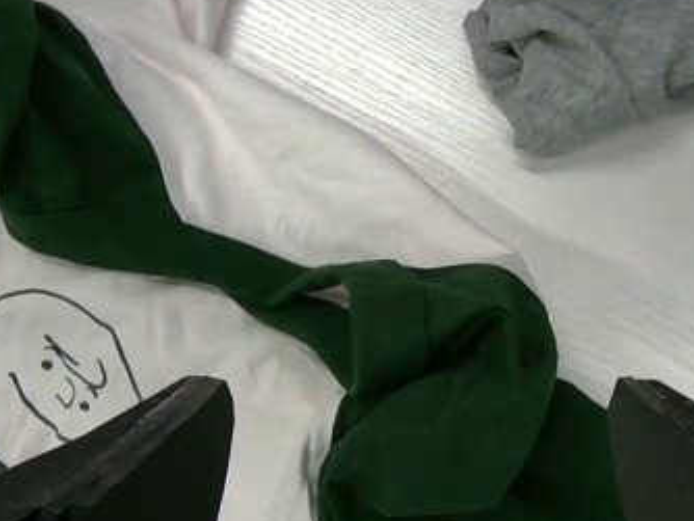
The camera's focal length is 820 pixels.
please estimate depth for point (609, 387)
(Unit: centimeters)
34.8 centimeters
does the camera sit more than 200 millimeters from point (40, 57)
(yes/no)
yes
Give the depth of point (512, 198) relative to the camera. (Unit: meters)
0.362 meters
